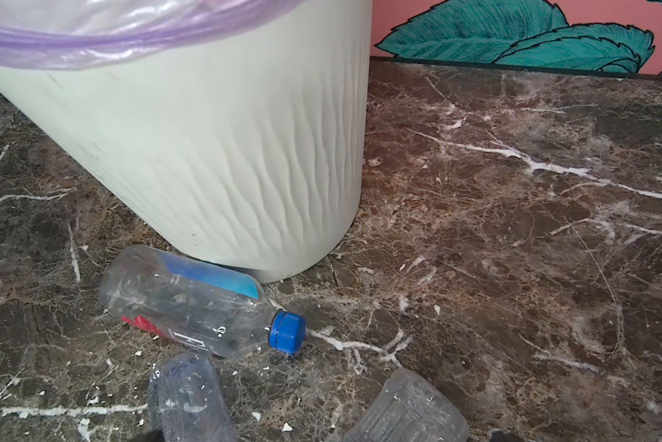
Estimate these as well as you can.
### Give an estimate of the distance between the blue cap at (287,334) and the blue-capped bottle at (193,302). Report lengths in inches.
3.2 in.

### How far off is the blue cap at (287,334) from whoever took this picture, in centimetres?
28.1 cm.

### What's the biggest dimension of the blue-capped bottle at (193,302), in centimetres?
18.3 cm.

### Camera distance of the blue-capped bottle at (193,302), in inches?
11.3 in.

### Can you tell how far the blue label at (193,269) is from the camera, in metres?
0.300 m.

